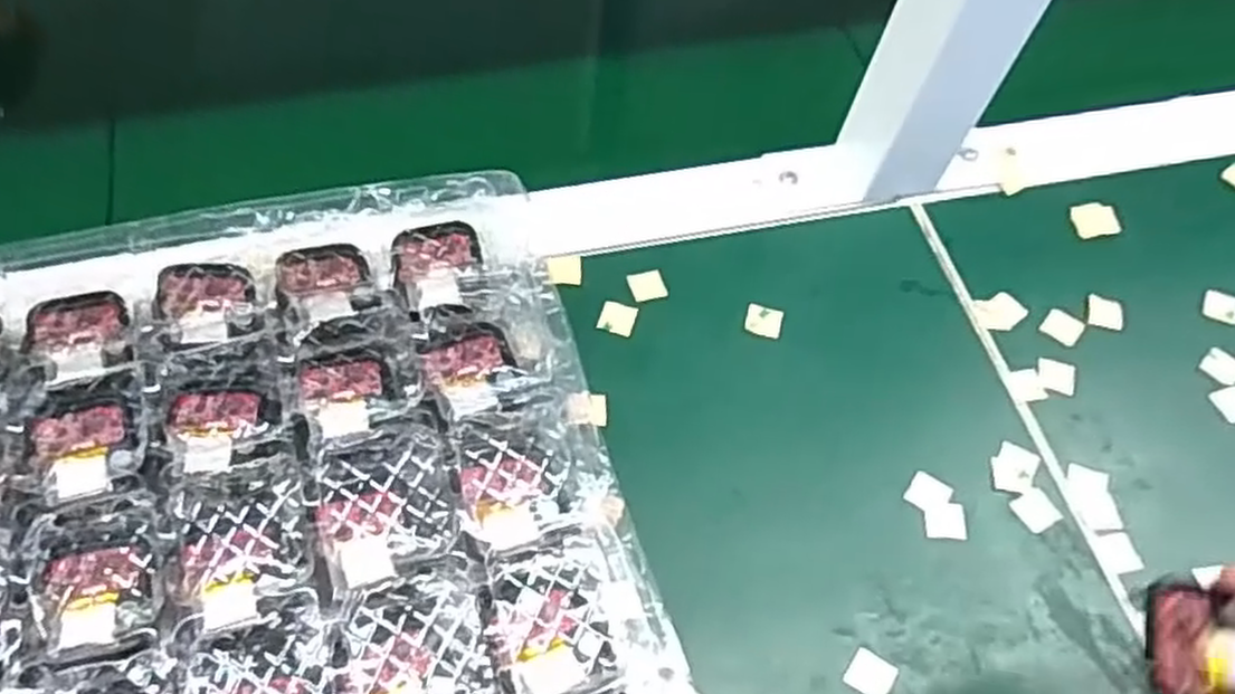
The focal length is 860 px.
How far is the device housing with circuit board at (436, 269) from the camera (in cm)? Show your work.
Endpoints: (419, 227), (419, 316)
True size: about 3.7 cm
Apparent size = 316 - 227 = 89 px
Depth = focal length * true size / apparent size = 860 * 3.7 / 89 = 35.8 cm
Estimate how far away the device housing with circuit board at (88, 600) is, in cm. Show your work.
Endpoints: (32, 600), (161, 600)
True size: about 4.3 cm
Apparent size = 161 - 32 = 129 px
Depth = focal length * true size / apparent size = 860 * 4.3 / 129 = 28.7 cm
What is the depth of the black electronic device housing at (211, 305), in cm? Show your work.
Endpoints: (153, 303), (256, 303)
True size: about 4.1 cm
Apparent size = 256 - 153 = 103 px
Depth = focal length * true size / apparent size = 860 * 4.1 / 103 = 34.2 cm
